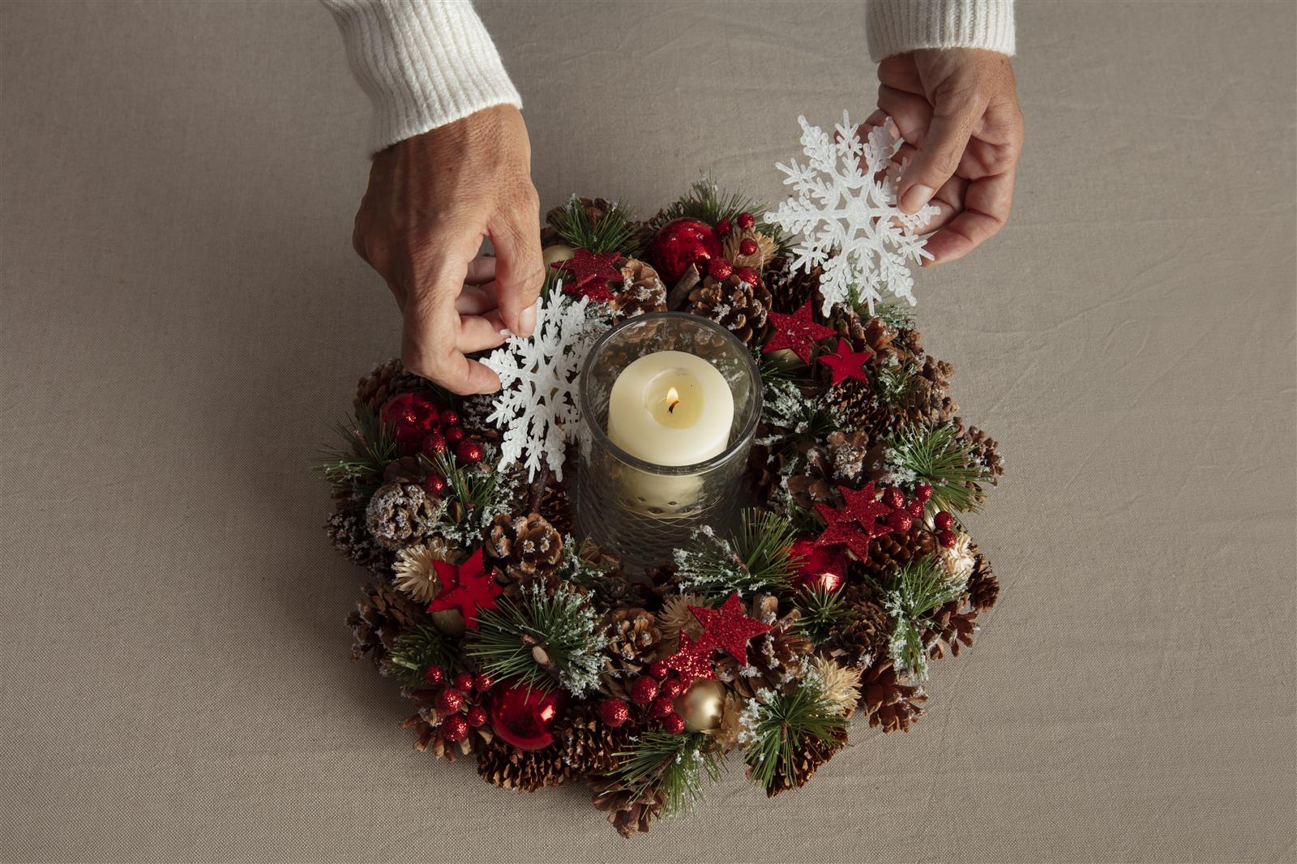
**Question:** Given 12 inches, is the pine cone located at (767,652) nearer the camera than that?
Options: Yes | No
**Answer:** No

**Question:** Find the depth of the red felt star located at (466,588).
Options: 27.6 inches | 47.3 inches
**Answer:** 27.6 inches

**Question:** closer one? the spot at pixel (152,310) / the large snowflake ornament located at (851,216)
Options: the spot at pixel (152,310) | the large snowflake ornament located at (851,216)
**Answer:** the large snowflake ornament located at (851,216)

